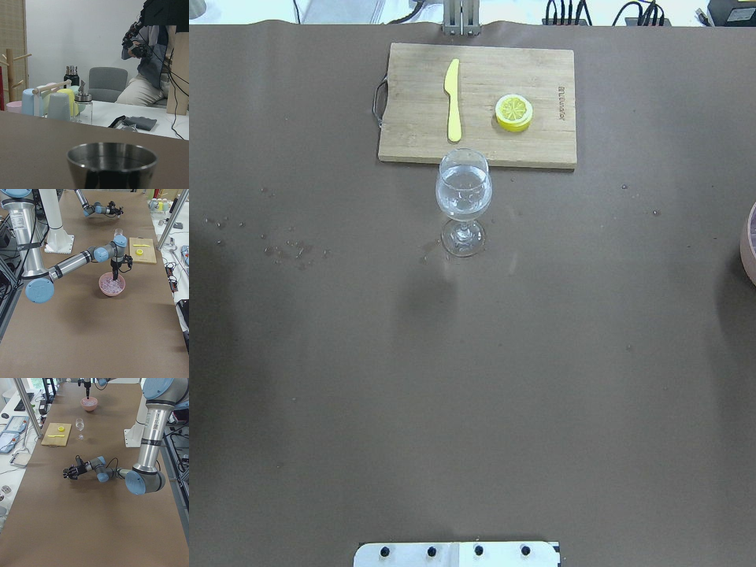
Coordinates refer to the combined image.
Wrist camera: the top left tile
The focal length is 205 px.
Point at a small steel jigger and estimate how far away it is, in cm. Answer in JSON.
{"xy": [112, 174], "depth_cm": 19.2}
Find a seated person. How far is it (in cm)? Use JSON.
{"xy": [153, 68], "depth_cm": 137.8}
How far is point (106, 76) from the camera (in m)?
2.28
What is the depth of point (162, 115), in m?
1.01
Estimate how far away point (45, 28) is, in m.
2.52
